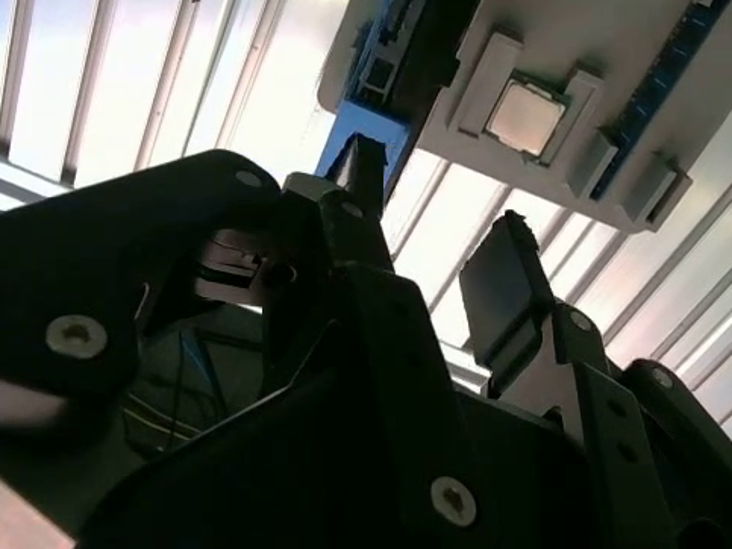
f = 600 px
| the surface at (194, 519) distance to camera | 2.5 in |
| the surface at (105, 436) distance to camera | 2.8 in |
| the surface at (500, 317) distance to camera | 5.3 in |
| the surface at (294, 159) distance to camera | 13.8 in |
